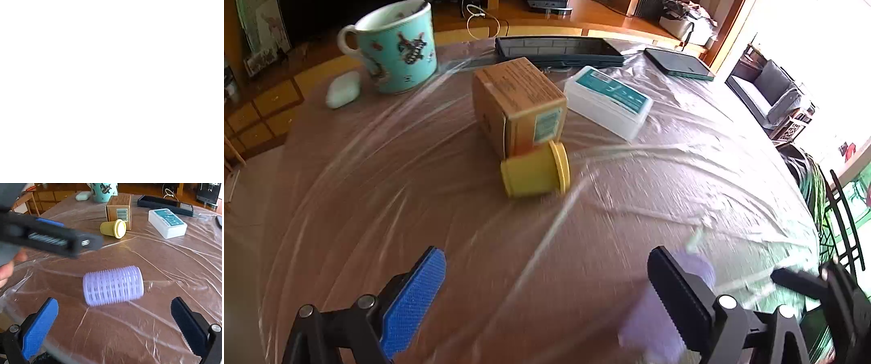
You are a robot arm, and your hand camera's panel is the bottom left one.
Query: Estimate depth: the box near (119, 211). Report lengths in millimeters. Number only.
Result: 244
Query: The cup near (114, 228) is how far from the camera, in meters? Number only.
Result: 0.237
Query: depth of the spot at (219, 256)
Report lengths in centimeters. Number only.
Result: 20.9
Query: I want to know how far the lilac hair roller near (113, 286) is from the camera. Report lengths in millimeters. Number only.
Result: 160
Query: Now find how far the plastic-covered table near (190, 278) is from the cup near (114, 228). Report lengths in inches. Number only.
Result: 6.0
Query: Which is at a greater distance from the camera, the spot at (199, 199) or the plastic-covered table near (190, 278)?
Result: spot at (199, 199)
